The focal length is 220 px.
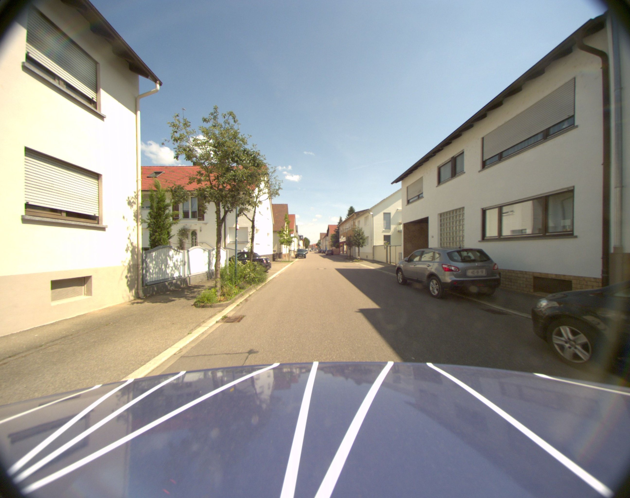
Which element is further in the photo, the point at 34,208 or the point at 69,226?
the point at 69,226

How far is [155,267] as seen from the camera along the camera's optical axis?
7.38 m

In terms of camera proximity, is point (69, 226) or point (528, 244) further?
point (528, 244)

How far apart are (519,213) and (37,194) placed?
12816 millimetres

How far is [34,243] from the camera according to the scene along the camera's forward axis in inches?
162

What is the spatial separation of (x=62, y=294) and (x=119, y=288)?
1.27 meters

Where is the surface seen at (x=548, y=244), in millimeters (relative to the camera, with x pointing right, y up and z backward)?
(6564, 189, -6246)

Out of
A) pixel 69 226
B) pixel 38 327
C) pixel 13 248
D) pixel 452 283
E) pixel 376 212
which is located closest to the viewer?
pixel 13 248

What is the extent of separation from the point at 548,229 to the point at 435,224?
5691mm

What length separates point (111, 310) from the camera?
5686 millimetres

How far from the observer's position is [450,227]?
10.9 m

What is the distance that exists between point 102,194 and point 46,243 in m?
1.72

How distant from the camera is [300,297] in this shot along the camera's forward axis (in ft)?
25.4

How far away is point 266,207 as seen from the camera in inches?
894

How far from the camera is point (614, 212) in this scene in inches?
184

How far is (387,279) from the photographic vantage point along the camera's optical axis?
11.6 m

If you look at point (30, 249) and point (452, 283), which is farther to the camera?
point (452, 283)

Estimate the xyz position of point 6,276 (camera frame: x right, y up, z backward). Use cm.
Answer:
(-524, -41, -374)

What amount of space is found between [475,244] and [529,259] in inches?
90.0

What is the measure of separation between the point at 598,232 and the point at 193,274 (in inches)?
500

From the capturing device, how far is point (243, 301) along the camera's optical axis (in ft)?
23.7

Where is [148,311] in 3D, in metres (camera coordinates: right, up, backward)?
(-4.50, -1.61, -5.94)

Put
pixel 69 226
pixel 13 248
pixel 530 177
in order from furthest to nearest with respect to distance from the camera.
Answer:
1. pixel 530 177
2. pixel 69 226
3. pixel 13 248
